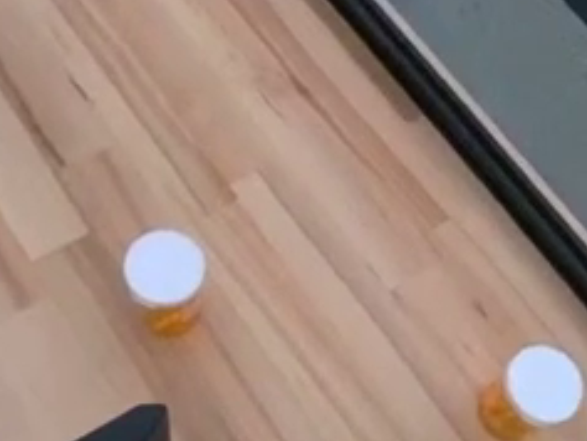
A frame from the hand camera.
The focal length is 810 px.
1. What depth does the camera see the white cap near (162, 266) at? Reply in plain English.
In camera coordinates, the white cap near (162, 266) has a depth of 45.4 cm.
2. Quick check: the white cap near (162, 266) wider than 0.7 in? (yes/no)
yes
